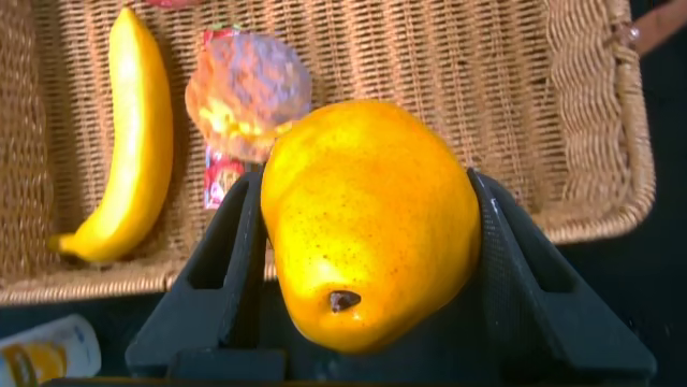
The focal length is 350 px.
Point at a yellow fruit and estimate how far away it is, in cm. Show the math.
Position in the image: (115, 227)
Opposite edges: (95, 261), (157, 47)
Apparent size = √((157 - 95)² + (261 - 47)²) = 223 px
True size ≈ 15.8 cm
Depth = focal length · true size / apparent size = 350 · 15.8 / 223 = 24.8 cm
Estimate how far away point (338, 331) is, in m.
0.08
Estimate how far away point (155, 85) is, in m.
0.24
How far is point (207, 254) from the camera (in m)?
0.09
